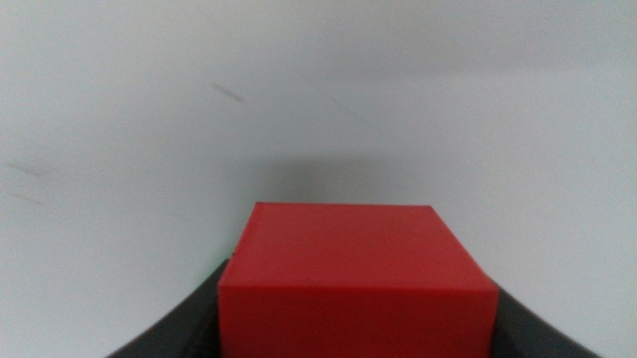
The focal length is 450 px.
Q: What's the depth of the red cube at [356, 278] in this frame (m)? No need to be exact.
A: Roughly 0.09 meters
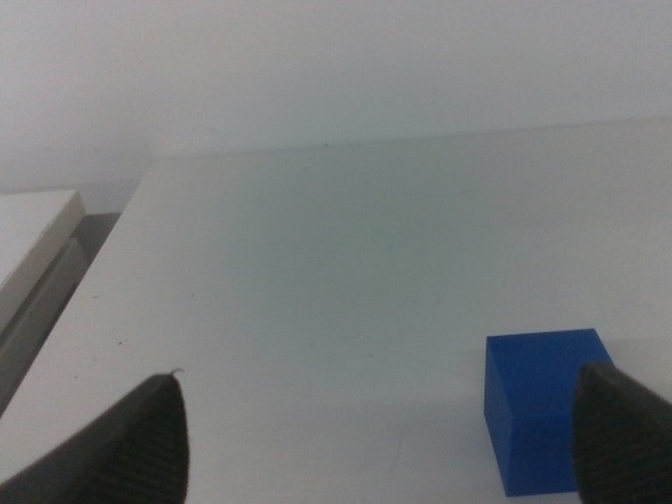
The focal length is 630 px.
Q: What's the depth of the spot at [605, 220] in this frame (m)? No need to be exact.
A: Roughly 0.46 meters
